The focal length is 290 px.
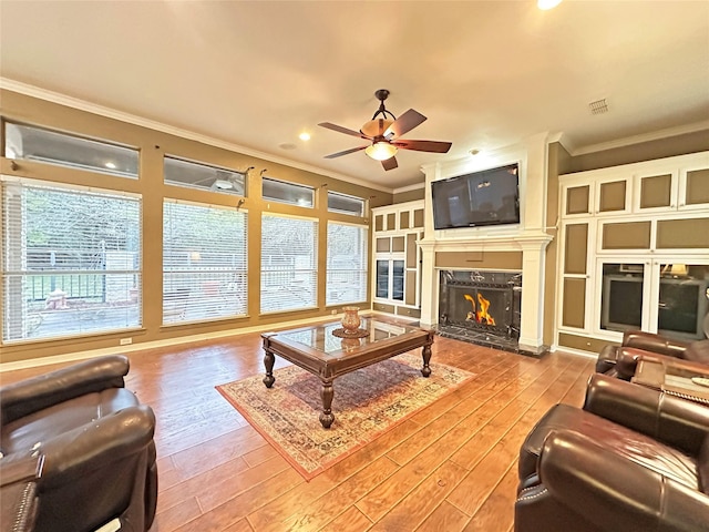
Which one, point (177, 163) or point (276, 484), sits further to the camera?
point (177, 163)

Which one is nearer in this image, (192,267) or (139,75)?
(139,75)

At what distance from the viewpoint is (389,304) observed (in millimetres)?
6582

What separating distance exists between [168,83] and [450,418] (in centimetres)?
418

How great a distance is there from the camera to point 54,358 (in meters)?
3.38

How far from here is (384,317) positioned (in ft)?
20.7

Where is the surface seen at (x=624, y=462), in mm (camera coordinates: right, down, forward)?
(856, 624, 921)

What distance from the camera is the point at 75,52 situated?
2586 mm

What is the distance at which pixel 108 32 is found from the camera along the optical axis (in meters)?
2.35

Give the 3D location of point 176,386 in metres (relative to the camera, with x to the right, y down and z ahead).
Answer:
(-1.74, 1.18, 2.85)

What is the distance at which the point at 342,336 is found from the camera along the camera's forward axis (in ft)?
9.43

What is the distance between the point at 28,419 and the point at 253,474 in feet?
3.68

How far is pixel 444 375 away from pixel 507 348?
152 cm

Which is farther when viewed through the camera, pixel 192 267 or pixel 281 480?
pixel 192 267

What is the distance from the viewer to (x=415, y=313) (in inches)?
238

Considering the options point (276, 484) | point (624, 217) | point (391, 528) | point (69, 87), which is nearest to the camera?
point (391, 528)

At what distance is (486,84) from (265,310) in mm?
4498

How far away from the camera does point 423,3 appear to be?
78.7 inches

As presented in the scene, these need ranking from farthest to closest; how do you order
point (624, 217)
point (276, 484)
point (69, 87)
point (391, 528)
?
point (624, 217), point (69, 87), point (276, 484), point (391, 528)

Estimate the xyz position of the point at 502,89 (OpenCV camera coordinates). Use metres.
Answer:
(1.53, -1.82, 3.00)

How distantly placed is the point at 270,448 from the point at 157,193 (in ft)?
12.1

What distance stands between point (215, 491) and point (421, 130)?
419cm

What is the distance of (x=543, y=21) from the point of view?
2.14 meters
